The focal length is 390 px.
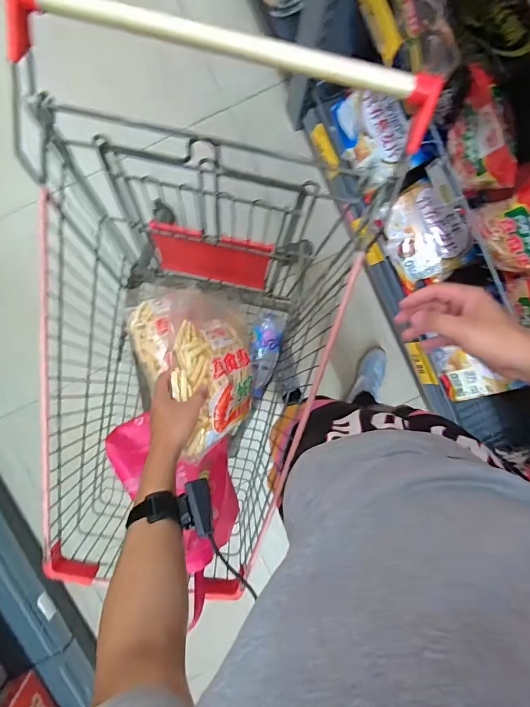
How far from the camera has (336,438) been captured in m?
0.585

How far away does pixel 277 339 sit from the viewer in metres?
0.932

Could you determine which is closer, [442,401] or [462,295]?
[462,295]

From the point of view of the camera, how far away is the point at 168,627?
39.6 centimetres

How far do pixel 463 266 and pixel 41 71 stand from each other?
1295 mm

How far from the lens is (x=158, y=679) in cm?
35.7

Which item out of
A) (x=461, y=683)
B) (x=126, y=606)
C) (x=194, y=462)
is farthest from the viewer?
(x=194, y=462)

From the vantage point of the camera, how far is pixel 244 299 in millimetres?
1007

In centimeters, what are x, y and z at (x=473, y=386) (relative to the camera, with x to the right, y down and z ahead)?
(64.7, 10.3, 121.6)

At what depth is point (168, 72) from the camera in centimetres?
124.7

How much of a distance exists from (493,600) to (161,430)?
1.425 ft

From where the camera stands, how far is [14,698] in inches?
47.47

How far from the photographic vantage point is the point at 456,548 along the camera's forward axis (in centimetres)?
26.8

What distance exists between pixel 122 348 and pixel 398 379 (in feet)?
3.453

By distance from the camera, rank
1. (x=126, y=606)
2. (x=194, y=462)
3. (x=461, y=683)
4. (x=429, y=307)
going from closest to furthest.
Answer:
(x=461, y=683) < (x=126, y=606) < (x=429, y=307) < (x=194, y=462)

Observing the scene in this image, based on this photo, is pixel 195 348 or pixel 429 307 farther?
pixel 195 348

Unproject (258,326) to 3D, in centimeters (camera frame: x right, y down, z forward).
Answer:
(-1.6, -6.3, 93.3)

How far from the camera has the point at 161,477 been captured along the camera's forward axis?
52.0cm

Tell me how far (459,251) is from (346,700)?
1.178 m

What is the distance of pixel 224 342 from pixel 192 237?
0.200m

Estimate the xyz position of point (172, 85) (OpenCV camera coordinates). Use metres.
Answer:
(-0.303, -0.871, 1.277)

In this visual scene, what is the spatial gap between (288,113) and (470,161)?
2.898ft

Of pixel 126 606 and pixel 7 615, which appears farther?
pixel 7 615
